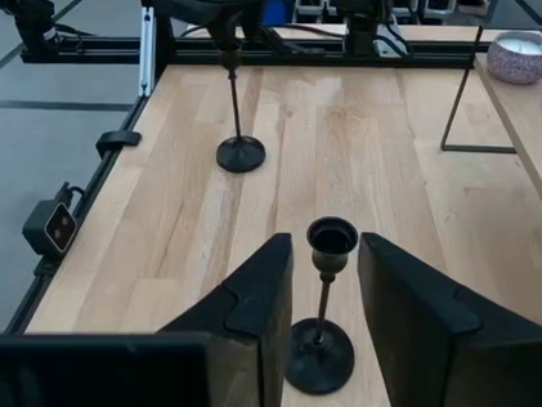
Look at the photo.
(1) After a horizontal flip of this photo, the round white candle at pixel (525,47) would be on which side of the gripper: left or right?
Solution: left
(2) Suppose the picture is rotated 270 degrees clockwise. Is the round white candle then in the bottom or top half?
Solution: top
